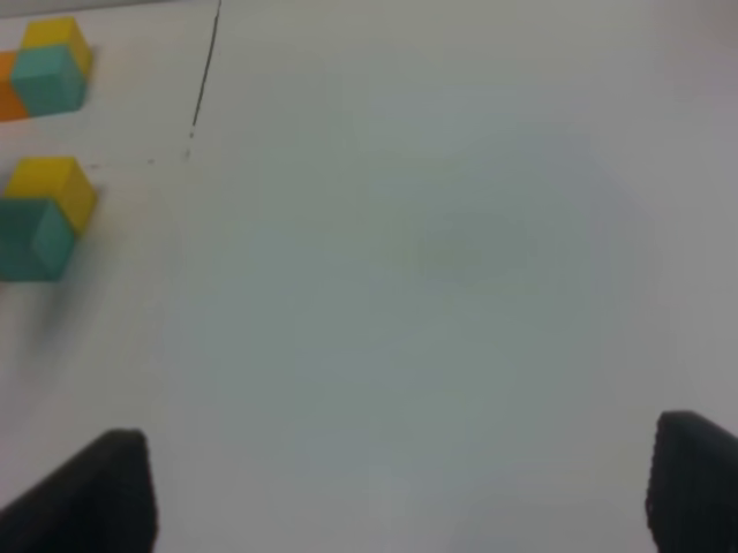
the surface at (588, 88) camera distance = 530 millimetres
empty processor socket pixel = not visible
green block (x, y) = (45, 68)
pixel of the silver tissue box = not in frame
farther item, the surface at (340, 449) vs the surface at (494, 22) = the surface at (494, 22)
